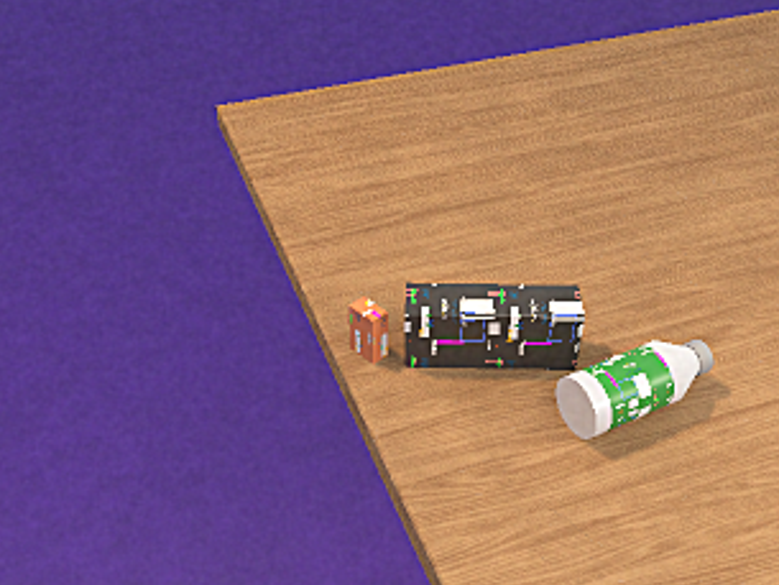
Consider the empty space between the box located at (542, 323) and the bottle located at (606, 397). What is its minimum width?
3 centimetres
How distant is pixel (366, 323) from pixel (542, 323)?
15 centimetres
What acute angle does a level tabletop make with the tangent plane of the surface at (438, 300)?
0°
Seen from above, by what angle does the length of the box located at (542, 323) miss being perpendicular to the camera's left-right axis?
89°
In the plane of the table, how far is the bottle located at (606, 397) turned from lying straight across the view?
29°
